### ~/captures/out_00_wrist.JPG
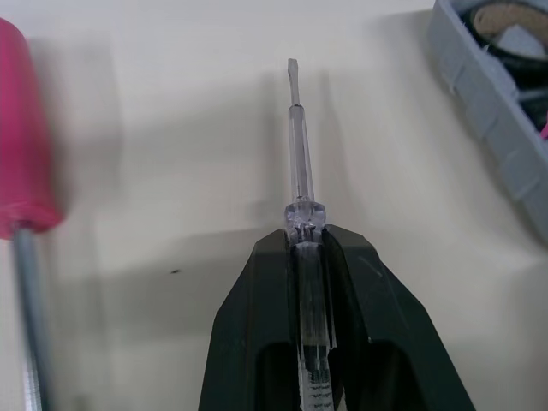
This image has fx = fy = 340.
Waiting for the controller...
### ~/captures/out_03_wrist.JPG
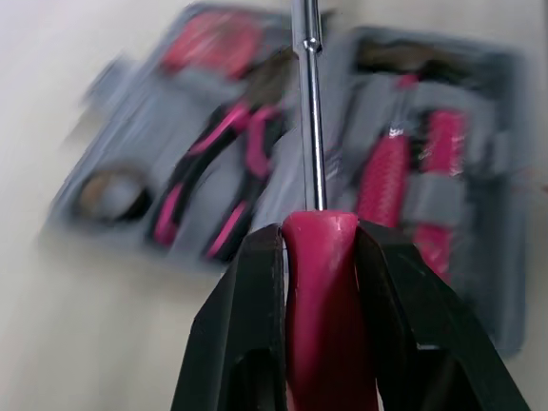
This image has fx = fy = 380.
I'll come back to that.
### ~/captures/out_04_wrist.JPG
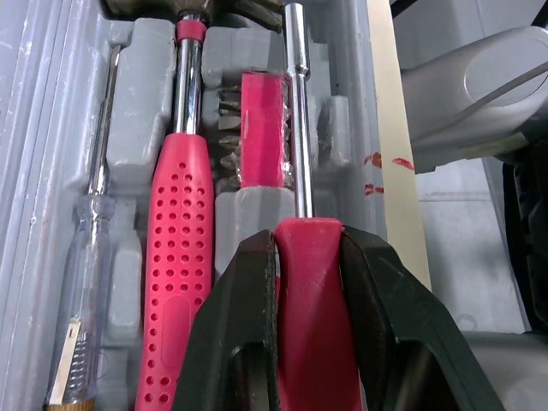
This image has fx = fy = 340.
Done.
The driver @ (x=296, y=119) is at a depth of 11.1 cm.
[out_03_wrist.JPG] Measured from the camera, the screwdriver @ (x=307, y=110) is 10.9 cm away.
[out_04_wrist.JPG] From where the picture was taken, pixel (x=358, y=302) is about 7.6 cm away.
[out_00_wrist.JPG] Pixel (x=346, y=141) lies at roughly 12.2 cm from the camera.
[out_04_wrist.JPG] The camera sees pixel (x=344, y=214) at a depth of 12.7 cm.
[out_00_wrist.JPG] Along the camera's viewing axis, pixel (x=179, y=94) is 13.0 cm out.
